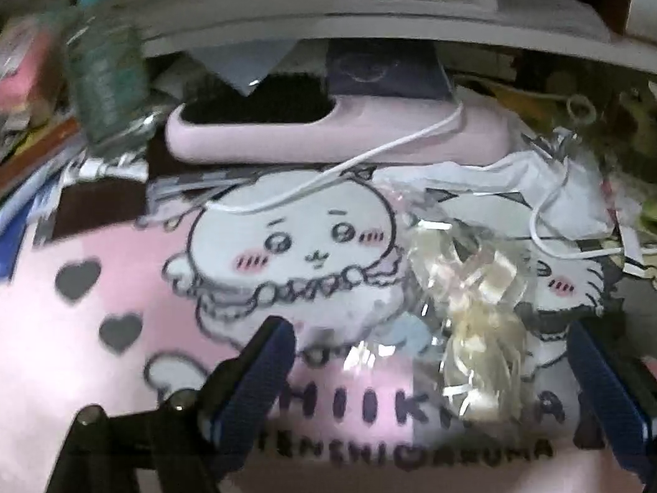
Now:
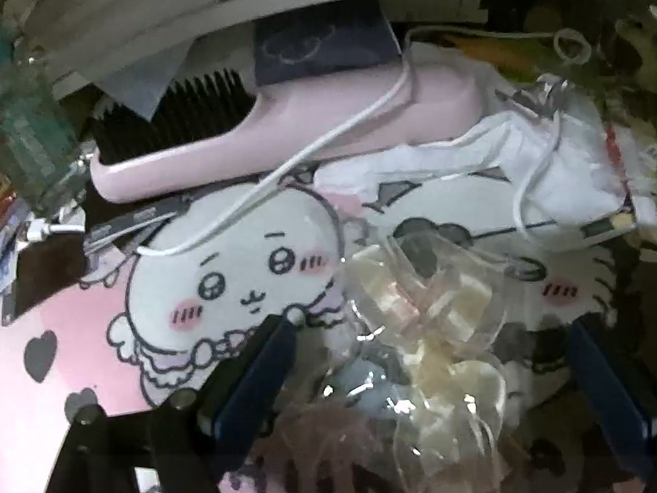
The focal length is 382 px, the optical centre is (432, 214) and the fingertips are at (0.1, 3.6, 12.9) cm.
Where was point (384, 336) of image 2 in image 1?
[433, 290]
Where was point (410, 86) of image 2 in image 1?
[461, 117]
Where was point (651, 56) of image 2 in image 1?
[645, 124]
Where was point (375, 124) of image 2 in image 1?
[428, 142]
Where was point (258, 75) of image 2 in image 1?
[329, 85]
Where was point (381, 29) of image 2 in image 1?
[436, 70]
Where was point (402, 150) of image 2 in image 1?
[449, 165]
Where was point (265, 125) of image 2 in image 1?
[339, 125]
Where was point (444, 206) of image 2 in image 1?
[475, 214]
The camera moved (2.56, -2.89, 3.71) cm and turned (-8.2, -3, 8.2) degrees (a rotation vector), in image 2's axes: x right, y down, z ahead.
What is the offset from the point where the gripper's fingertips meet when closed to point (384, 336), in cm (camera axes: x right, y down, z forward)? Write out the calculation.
In image 1: (433, 290)
Lens distortion: small
With the camera's turn undone = (433, 290) rotated by (8.2, 3, -8.2) degrees = (460, 232)
Disparity in y = 232 - 336 = -104 px
Pixels from centre = 232 - 214 = 18 px
Depth = (focal length · move down - pixels from centre · move ahead) / disparity = (382 · (-2.89) - 18 · 3.71) / (-104) = (-1103.98 - 66.78) / (-104) = -1170.76 / (-104) = 11.3 cm
Right of the camera ≈ -1.5 cm
Down from the camera ≈ 3.7 cm
Offset = (right, down, depth) - fingertips = (-1.5, 3.7, 11.3) - (0.1, 3.6, 12.9) = (-1.6, 0.1, -1.6) cm
Between the fingers? yes
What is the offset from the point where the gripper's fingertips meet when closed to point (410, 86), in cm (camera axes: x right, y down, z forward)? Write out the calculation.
In image 1: (461, 117)
Lens distortion: small
With the camera's turn undone = (461, 117) rotated by (8.2, 3, -8.2) degrees = (464, 51)
Disparity in x = 464 - 410 = 54 px
Pixels from centre = 464 - 432 = 32 px
Depth = (focal length · move right - pixels from centre · move ahead) / disparity = (382 · 2.56 - 32 · 3.71) / 54 = (977.92 - 118.72) / 54 = 859.2 / 54 = 15.9 cm
Right of the camera ≈ -1.0 cm
Down from the camera ≈ -5.6 cm
Offset = (right, down, depth) - fingertips = (-1.0, -5.6, 15.9) - (0.1, 3.6, 12.9) = (-1.1, -9.2, 3.0) cm
Between the fingers? no
